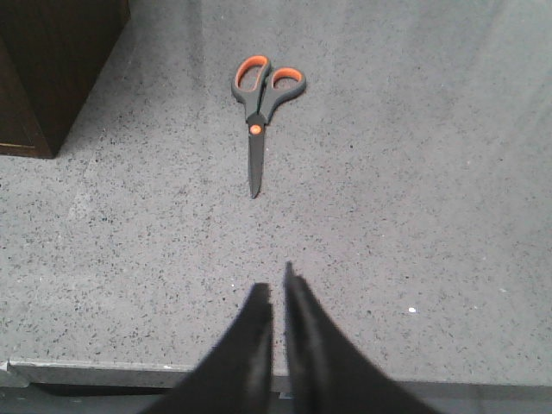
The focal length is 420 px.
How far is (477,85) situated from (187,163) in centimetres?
34.8

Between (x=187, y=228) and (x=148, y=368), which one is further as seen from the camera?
(x=187, y=228)

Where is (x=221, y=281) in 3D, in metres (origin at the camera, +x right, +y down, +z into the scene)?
(-0.038, 0.062, 0.310)

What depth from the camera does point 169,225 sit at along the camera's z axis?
337 millimetres

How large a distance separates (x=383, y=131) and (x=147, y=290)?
27.3 centimetres

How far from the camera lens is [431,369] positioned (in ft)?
0.93

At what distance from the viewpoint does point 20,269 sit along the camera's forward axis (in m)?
0.30

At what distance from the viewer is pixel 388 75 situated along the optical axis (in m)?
0.49

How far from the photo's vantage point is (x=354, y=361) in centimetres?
7.6

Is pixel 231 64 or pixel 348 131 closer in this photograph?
pixel 348 131

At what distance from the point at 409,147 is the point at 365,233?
0.396 feet

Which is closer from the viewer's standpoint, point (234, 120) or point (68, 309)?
point (68, 309)

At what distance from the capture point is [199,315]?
29.3 cm

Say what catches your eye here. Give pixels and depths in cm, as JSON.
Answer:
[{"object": "scissors", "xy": [259, 103], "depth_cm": 43.2}]

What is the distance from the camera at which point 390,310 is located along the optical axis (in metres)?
0.31

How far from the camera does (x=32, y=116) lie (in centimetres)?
33.0

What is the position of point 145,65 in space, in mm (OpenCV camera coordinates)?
(-139, -143, 465)

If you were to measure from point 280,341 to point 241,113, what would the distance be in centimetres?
23.5
